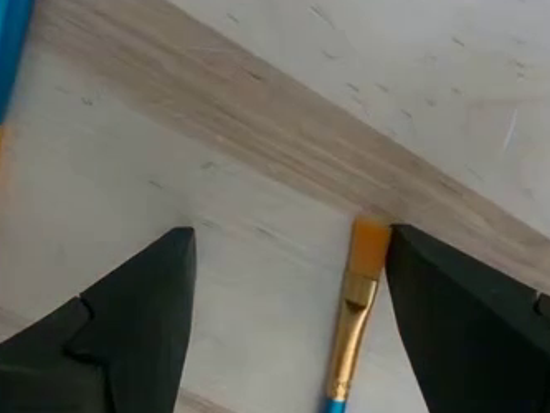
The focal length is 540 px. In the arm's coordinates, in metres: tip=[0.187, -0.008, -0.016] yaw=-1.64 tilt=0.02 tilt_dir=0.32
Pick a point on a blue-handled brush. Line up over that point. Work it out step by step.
Blue-handled brush: at (349, 337)
Going straight down, the gripper lands at: (302, 255)
Error right in the picture: about 0.010 m
Error up in the picture: about -0.017 m
Picture right, in the arm's axes = (cos(yaw), sin(yaw)) = (cos(-1.64), sin(-1.64)) = (-0.069, -0.998)
Picture up, in the arm's axes = (-sin(yaw), cos(yaw)) = (0.998, -0.069)
Move = error right * picture right + error up * picture up = 0.010 * (-0.069, -0.998) + (-0.017) * (0.998, -0.069) = (-0.018, -0.009) m
Goal = tip + move = (0.187, -0.008) + (-0.018, -0.009) = (0.169, -0.017) m
Distance to move = sqrt((-0.018)^2 + (-0.009)^2) = 0.02012 m
Lined up before the move (within 0.02 m)? 0.02012 >= 0.02, so no
